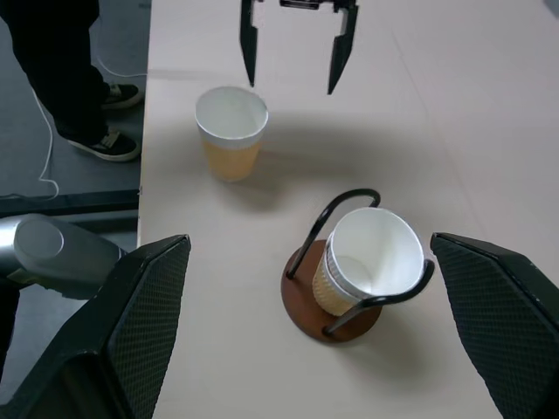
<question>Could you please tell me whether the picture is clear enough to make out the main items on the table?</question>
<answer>Yes, the main items on the table are clear enough to make out.</answer>
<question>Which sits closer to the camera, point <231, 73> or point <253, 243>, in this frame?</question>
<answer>Looks like point <253, 243>.</answer>
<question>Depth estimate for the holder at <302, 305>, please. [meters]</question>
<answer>That's 0.331 m.</answer>
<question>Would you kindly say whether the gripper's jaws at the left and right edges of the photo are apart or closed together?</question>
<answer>The gripper's jaws are apart.</answer>
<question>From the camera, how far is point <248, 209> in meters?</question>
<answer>Approximately 0.385 m.</answer>
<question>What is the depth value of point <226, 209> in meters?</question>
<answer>Looks like 0.382 m.</answer>
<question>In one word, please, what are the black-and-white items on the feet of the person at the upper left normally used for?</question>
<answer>Walking</answer>
